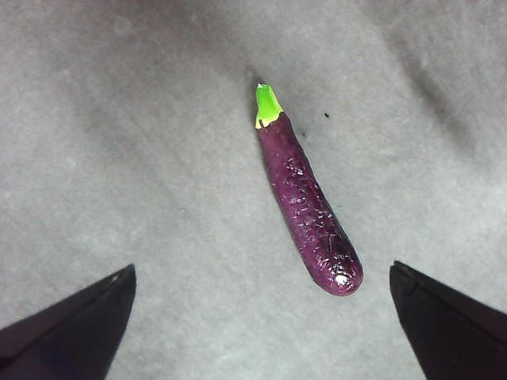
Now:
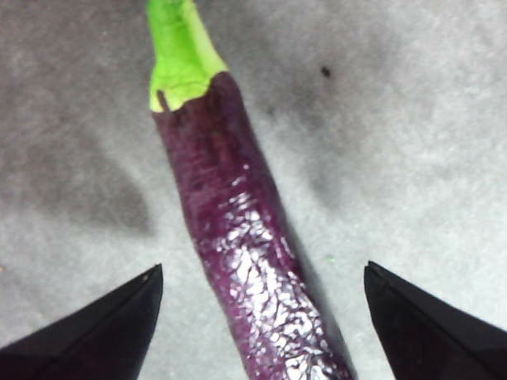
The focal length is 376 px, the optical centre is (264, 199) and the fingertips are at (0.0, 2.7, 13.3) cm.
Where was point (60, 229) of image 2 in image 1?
[211, 190]
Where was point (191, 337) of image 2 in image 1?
[270, 252]
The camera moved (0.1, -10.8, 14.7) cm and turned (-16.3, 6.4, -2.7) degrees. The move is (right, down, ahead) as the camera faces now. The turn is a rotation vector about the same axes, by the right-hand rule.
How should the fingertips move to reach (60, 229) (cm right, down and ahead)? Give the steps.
In image 1: (211, 190)
Lens distortion: small
With the camera's turn undone = (211, 190) rotated by (16.3, -6.4, 2.7) degrees = (166, 74)
Disparity in y = 74 - 229 = -155 px
Pixels from centre = 74 - 199 = -125 px
Depth = (focal length × move down - pixels from centre × move ahead) / disparity = (376 × (-10.8) - (-125) × 14.7) / (-155) = (-4060.8 - (-1837.5)) / (-155) = -2223.3 / (-155) = 14.3 cm
Right of the camera = (x - centre x) × depth / focal length = (60 - 264) × 14.3 / 376 = -7.8 cm
Down from the camera = (y - centre y) × depth / focal length = (229 - 199) × 14.3 / 376 = 1.1 cm
Offset = (right, down, depth) - fingertips = (-7.8, 1.1, 14.3) - (0.0, 2.7, 13.3) = (-7.8, -1.6, 1.0) cm
If I closed now, would that point be between the fingertips? no
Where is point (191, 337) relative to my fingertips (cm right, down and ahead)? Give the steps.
In image 1: (270, 252)
Lens distortion: small
With the camera's turn undone = (270, 252) rotated by (16.3, -6.4, 2.7) degrees = (228, 143)
Disparity in y = 143 - 337 = -194 px
Pixels from centre = 143 - 199 = -56 px
Depth = (focal length × move down - pixels from centre × move ahead) / disparity = (376 × (-10.8) - (-56) × 14.7) / (-194) = (-4060.8 - (-823.2)) / (-194) = -3237.6 / (-194) = 16.7 cm
Right of the camera = (x - centre x) × depth / focal length = (191 - 264) × 16.7 / 376 = -3.2 cm
Down from the camera = (y - centre y) × depth / focal length = (337 - 199) × 16.7 / 376 = 6.1 cm
Offset = (right, down, depth) - fingertips = (-3.2, 6.1, 16.7) - (0.0, 2.7, 13.3) = (-3.2, 3.4, 3.4) cm
If I closed now, would that point be between the fingertips? no
